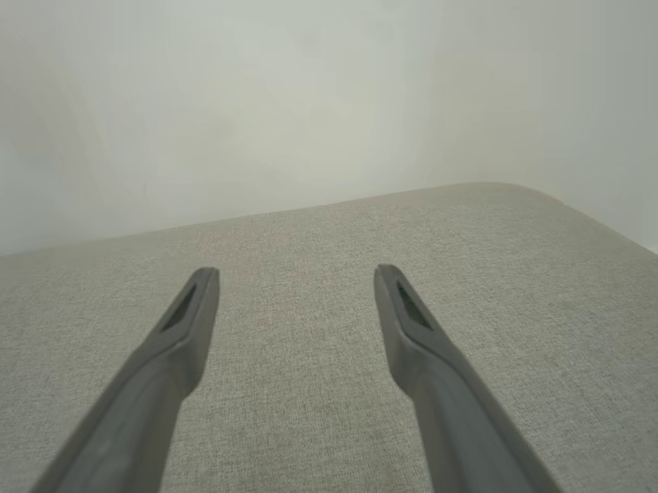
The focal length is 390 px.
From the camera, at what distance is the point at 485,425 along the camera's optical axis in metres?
0.07

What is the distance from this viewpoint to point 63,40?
453 mm

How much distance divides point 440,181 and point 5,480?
0.59 m

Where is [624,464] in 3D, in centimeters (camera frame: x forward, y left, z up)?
(16.5, -12.9, -9.5)

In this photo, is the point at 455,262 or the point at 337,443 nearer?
the point at 337,443

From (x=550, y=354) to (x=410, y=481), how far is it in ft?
0.37

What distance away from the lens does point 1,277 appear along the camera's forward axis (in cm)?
33.4

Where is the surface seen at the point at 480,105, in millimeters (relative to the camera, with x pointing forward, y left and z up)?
(566, -215, 199)

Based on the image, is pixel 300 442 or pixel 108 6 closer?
pixel 300 442

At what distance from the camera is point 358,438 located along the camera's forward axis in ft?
0.59

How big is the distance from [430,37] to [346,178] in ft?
0.69

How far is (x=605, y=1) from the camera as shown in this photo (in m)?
0.53

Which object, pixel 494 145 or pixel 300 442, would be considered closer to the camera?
pixel 300 442

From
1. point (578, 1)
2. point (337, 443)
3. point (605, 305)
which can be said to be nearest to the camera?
point (337, 443)

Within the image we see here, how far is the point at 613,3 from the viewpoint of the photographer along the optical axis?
1.749ft

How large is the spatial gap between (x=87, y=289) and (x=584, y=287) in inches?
14.69

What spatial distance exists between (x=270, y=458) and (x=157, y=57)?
487 mm

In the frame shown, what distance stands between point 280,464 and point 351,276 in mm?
150

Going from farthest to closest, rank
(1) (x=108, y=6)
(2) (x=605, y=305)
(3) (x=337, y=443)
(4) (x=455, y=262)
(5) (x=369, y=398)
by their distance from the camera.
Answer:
(1) (x=108, y=6) → (4) (x=455, y=262) → (2) (x=605, y=305) → (5) (x=369, y=398) → (3) (x=337, y=443)

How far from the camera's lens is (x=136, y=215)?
1.831 feet

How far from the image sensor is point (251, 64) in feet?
1.64

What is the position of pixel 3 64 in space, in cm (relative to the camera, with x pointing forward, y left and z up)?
(45.2, 39.5, 22.3)

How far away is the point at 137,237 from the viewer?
1.301 ft
